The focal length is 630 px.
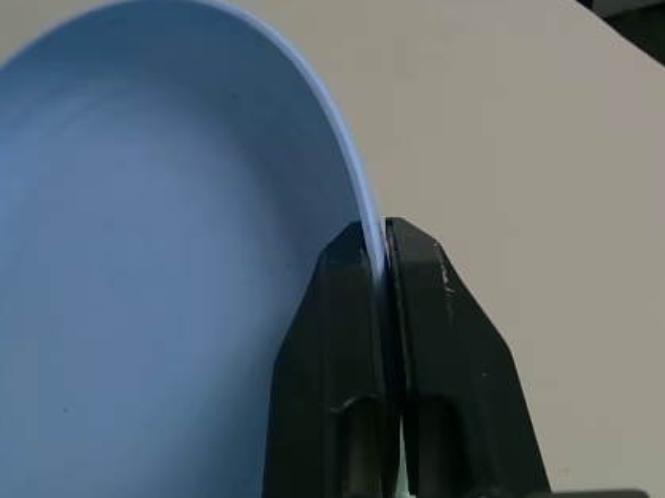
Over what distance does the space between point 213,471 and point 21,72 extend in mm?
132

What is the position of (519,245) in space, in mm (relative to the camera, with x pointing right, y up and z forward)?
(82, 2, 274)

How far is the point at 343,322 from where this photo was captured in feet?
0.31

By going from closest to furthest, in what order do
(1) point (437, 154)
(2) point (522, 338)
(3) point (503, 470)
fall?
(3) point (503, 470)
(2) point (522, 338)
(1) point (437, 154)

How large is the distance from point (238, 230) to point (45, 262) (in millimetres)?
64

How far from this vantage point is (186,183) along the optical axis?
0.17 meters

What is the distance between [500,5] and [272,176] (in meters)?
0.33

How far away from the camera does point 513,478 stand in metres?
0.07

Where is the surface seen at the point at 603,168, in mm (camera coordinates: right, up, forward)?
(132, 39, 302)

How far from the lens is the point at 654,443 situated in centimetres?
21.2

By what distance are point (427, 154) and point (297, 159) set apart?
0.18 m

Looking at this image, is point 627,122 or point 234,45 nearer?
point 234,45

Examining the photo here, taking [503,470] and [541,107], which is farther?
[541,107]

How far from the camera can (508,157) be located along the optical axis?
31.2 centimetres

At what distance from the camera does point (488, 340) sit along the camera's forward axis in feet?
0.30

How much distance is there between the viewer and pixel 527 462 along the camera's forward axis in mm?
74

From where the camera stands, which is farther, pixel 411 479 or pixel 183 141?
pixel 183 141

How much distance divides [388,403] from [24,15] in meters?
0.49

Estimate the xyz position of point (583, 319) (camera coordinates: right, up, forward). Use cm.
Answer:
(9.8, -2.7, 24.6)

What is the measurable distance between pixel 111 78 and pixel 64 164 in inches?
1.16

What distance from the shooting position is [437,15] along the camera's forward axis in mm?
414

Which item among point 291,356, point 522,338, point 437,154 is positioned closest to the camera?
point 291,356

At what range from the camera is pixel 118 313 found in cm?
16.7
